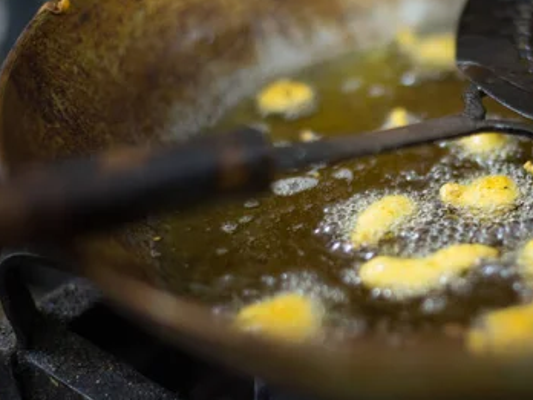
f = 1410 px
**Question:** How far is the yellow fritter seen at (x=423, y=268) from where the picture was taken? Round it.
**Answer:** about 62 centimeters

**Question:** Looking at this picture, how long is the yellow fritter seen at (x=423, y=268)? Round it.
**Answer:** about 6 centimeters

